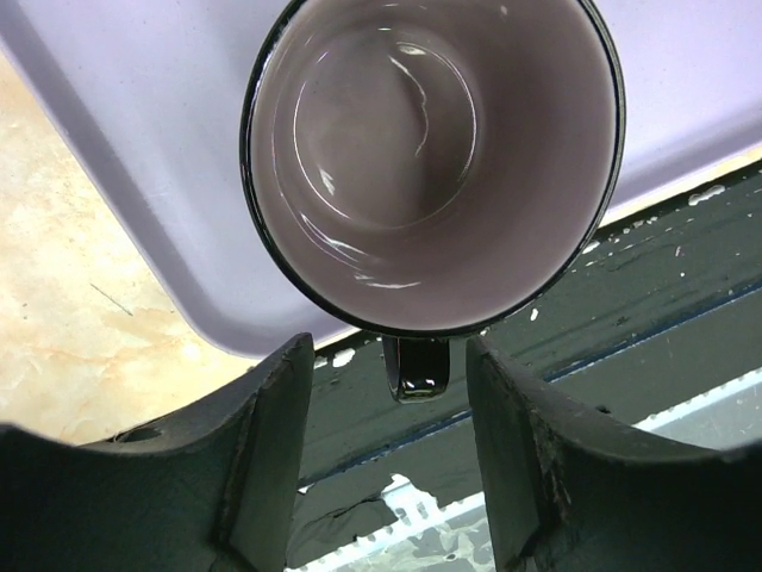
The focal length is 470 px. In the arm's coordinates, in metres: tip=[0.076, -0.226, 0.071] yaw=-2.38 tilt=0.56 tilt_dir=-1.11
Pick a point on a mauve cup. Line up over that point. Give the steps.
Mauve cup: at (432, 142)
Spot straight below the gripper: (390, 346)
Offset right in the image: about 0.025 m
Offset up in the image: about 0.061 m
Image right, in the arm's axes = (cos(yaw), sin(yaw)) = (cos(-2.38), sin(-2.38)) = (-0.724, -0.690)
Image up, in the arm's axes = (-sin(yaw), cos(yaw)) = (0.690, -0.724)
Move = offset right * image right + offset up * image up = 0.025 * (-0.724, -0.690) + 0.061 * (0.690, -0.724) = (0.024, -0.061) m
New position = tip + move = (0.076, -0.226) + (0.024, -0.061) = (0.100, -0.287) m
Length of the move = sqrt(0.024^2 + (-0.061)^2) = 0.066 m
Lined up before moving (within 0.02 m)? 0.066 >= 0.02, so no
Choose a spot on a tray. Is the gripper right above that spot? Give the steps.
Tray: at (138, 80)
Spot straight below the gripper: (390, 346)
Offset right in the image: about -0.079 m
Offset up in the image: about 0.084 m
Image right, in the arm's axes = (cos(yaw), sin(yaw)) = (cos(-2.38), sin(-2.38)) = (-0.724, -0.690)
Image up, in the arm's axes = (-sin(yaw), cos(yaw)) = (0.690, -0.724)
Move = offset right * image right + offset up * image up = -0.079 * (-0.724, -0.690) + 0.084 * (0.690, -0.724) = (0.115, -0.006) m
New position = tip + move = (0.076, -0.226) + (0.115, -0.006) = (0.191, -0.232) m
Length of the move = sqrt(0.115^2 + (-0.006)^2) = 0.115 m
Lined up (within 0.02 m)? 0.115 >= 0.02, so no
